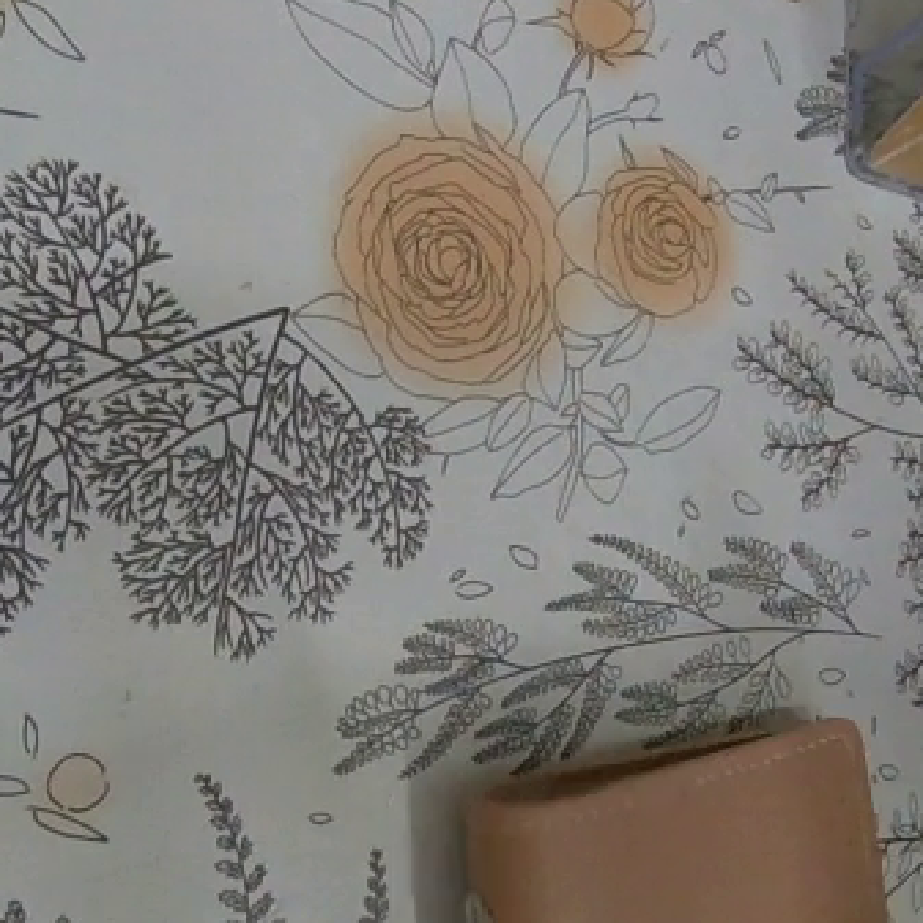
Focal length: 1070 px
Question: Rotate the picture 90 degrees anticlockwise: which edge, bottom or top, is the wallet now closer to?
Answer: top

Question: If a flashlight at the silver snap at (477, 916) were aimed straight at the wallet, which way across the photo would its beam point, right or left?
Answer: right

